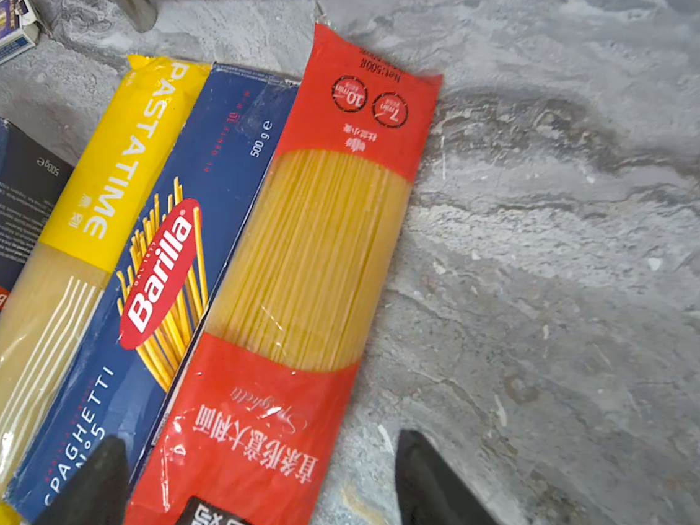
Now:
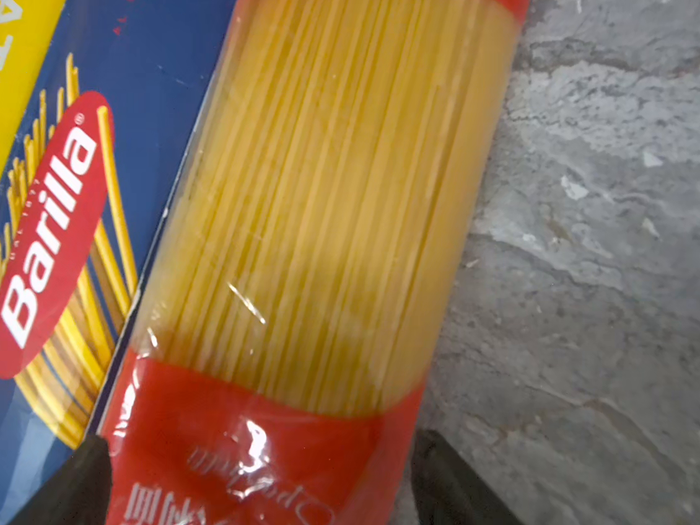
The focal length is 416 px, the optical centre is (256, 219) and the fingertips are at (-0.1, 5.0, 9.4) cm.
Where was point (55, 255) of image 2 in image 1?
[164, 283]
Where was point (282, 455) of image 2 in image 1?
[282, 391]
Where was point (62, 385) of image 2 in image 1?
[163, 353]
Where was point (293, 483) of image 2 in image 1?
[286, 406]
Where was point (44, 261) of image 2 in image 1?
[158, 286]
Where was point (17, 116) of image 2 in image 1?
[138, 206]
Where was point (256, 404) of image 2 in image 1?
[268, 364]
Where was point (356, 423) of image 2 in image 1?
[321, 375]
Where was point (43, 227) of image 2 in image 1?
[158, 268]
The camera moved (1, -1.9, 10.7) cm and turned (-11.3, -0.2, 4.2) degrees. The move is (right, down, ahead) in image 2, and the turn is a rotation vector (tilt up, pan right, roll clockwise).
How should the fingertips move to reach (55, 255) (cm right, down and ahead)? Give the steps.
Match in image 1: (164, 283)
Lens distortion: small
With the camera's turn undone = (164, 283) rotated by (11.3, 0.2, -4.2) degrees = (169, 207)
Disparity in x = 169 − 55 = 114 px
Pixels from centre = 169 − 256 = -87 px
Depth = (focal length × move right − pixels from centre × move ahead) / disparity = (416 × 1 − (-87) × 10.7) / 114 = (416 − (-930.9)) / 114 = 1346.9 / 114 = 11.8 cm
Right of the camera = (x − centre x) × depth / focal length = (55 − 256) × 11.8 / 416 = -5.7 cm
Down from the camera = (y − centre y) × depth / focal length = (255 − 219) × 11.8 / 416 = 1.0 cm
From the fingertips = (right, down, depth) − fingertips = (-5.7, 1.0, 11.8) − (-0.1, 5.0, 9.4) = (-5.6, -4.0, 2.4) cm
Between the fingers? no
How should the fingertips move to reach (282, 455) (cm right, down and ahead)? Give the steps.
Match in image 1: (282, 391)
Lens distortion: small
With the camera's turn undone = (282, 391) rotated by (11.3, 0.2, -4.2) degrees = (291, 299)
Disparity in y = 299 − 455 = -156 px
Pixels from centre = 299 − 219 = 80 px
Depth = (focal length × move down − pixels from centre × move ahead) / disparity = (416 × (-1.9) − 80 × 10.7) / (-156) = (-790.4 − 856) / (-156) = -1646.4 / (-156) = 10.6 cm
Right of the camera ≈ 0.7 cm
Down from the camera ≈ 5.6 cm
From the fingertips = (right, down, depth) − fingertips = (0.7, 5.6, 10.6) − (-0.1, 5.0, 9.4) = (0.8, 0.6, 1.2) cm
Between the fingers? maybe
